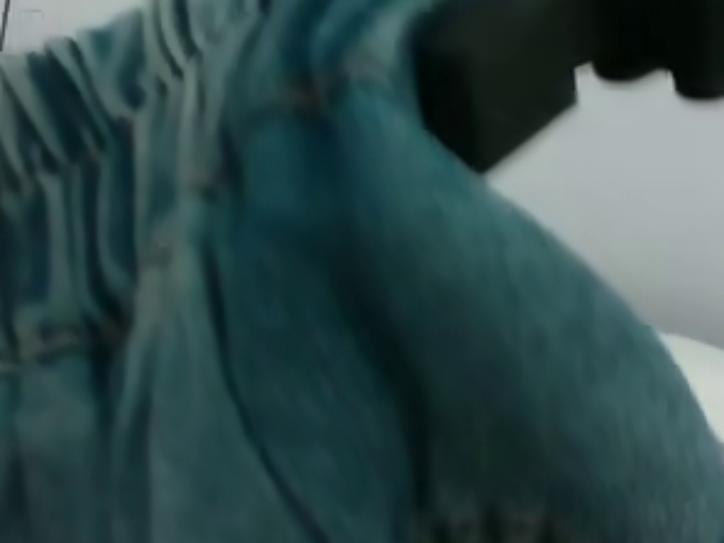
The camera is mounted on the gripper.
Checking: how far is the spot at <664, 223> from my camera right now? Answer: ~94.0 cm
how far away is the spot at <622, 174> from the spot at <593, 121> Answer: ~4.0 cm
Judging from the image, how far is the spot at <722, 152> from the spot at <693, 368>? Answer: ~15.6 cm
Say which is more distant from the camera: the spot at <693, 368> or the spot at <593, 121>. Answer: the spot at <593, 121>
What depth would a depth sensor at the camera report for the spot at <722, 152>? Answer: ~91.7 cm
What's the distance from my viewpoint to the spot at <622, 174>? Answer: ~95.3 cm
